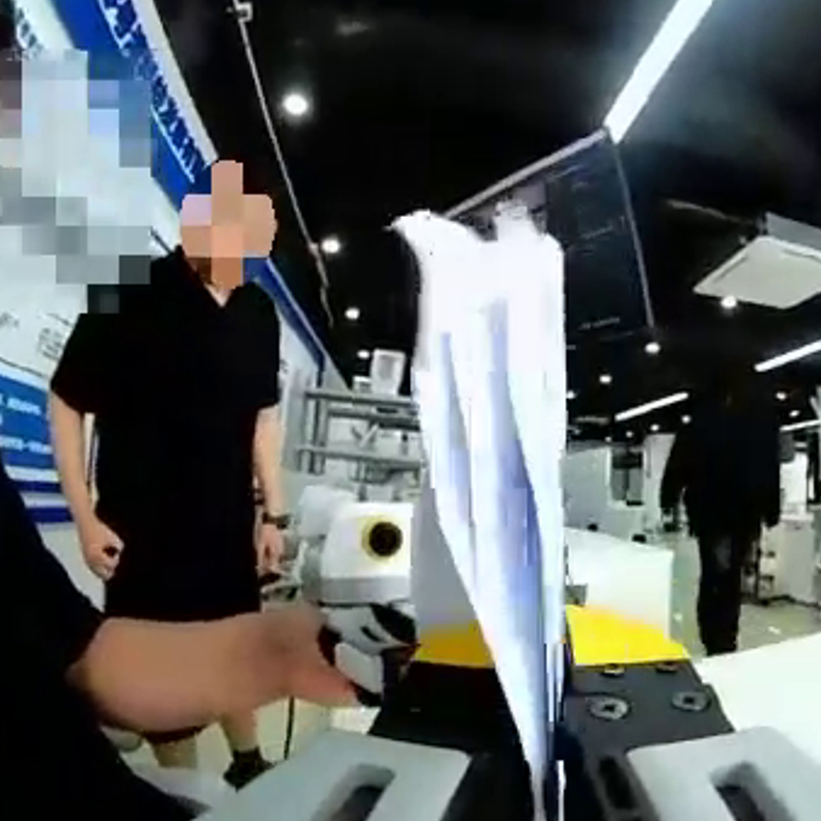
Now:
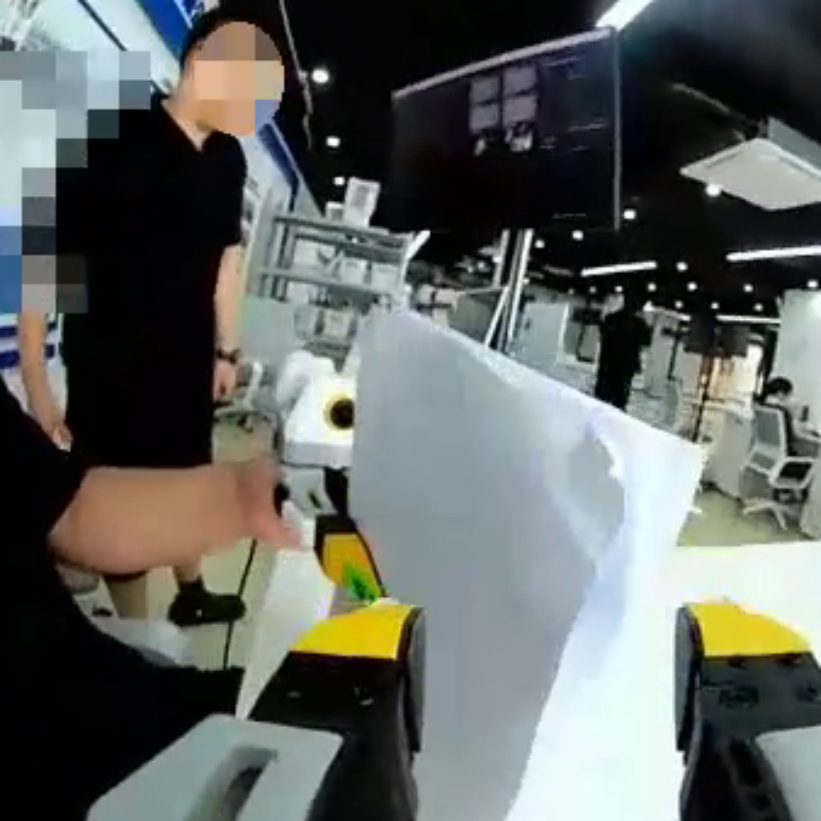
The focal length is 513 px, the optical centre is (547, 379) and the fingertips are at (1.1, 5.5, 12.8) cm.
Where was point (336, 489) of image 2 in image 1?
[394, 622]
